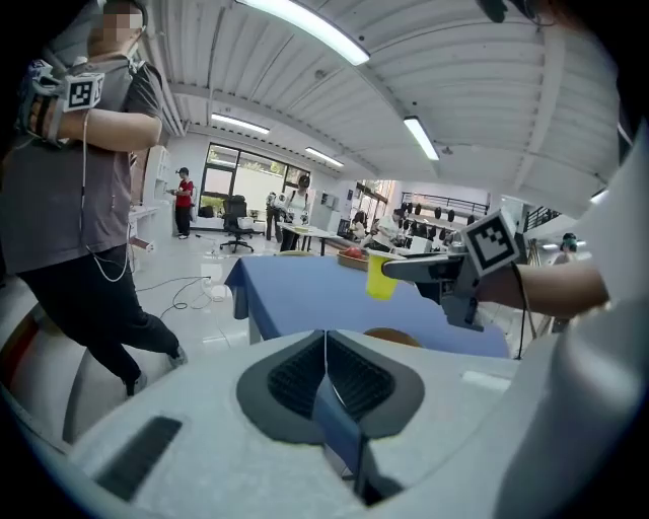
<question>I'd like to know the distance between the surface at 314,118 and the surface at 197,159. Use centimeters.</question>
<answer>About 312.8 cm.</answer>
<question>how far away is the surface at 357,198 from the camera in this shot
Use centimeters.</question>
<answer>About 517.2 cm.</answer>
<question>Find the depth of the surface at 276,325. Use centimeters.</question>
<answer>About 25.4 cm.</answer>
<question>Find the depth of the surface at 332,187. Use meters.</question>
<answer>About 5.316 m.</answer>
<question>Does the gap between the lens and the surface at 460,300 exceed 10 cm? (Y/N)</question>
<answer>Y.</answer>
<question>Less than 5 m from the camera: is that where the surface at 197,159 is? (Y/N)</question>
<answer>Y.</answer>
